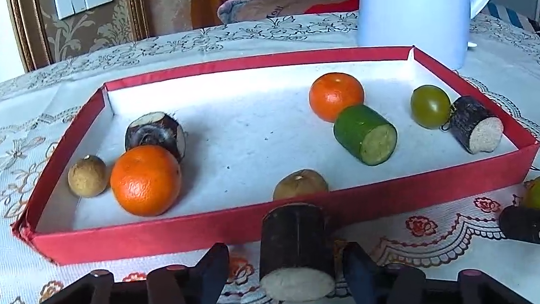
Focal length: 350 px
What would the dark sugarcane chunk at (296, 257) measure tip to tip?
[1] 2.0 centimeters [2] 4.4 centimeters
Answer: 2
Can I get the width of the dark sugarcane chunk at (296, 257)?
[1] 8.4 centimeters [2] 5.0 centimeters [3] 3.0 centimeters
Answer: 3
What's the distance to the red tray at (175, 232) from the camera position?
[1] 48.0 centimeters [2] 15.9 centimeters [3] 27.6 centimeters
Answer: 2
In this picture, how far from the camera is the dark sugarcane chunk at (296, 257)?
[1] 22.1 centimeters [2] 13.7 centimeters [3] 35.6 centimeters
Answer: 2
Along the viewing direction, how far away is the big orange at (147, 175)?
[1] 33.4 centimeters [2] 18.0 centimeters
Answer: 2
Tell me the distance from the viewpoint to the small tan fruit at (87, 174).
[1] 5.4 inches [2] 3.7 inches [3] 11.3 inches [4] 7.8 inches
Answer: 4
